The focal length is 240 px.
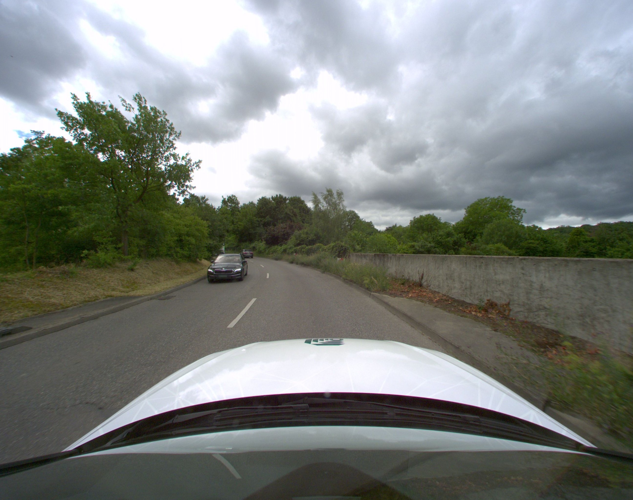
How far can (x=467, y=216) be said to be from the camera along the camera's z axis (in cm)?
6311

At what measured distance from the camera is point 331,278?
12.9 metres

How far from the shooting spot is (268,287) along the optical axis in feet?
33.4

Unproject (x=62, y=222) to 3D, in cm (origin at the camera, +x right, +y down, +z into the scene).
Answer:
(-1489, -150, 1367)

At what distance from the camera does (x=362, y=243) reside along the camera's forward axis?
41.8 m

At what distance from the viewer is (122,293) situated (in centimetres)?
872

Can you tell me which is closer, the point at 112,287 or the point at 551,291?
the point at 551,291

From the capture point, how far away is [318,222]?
36910 mm

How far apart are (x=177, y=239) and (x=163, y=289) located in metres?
8.84

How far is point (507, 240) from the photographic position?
4251cm

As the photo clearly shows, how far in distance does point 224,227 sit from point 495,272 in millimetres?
28764

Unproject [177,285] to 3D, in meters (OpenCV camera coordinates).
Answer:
(-6.45, 1.63, 10.68)

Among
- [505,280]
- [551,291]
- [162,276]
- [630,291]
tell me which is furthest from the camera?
[162,276]

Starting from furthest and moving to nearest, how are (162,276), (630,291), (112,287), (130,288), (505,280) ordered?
(162,276) → (130,288) → (112,287) → (505,280) → (630,291)

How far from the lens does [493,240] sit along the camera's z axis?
148 ft

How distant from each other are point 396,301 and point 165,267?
13.8 metres

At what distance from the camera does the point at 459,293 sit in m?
5.93

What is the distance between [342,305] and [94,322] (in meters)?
6.10

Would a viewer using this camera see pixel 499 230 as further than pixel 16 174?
Yes

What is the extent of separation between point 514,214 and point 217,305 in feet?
229

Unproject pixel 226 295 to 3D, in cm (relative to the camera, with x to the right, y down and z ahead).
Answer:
(-354, 171, 886)

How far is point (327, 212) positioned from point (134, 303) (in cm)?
3064

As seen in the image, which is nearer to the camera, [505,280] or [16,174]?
[505,280]
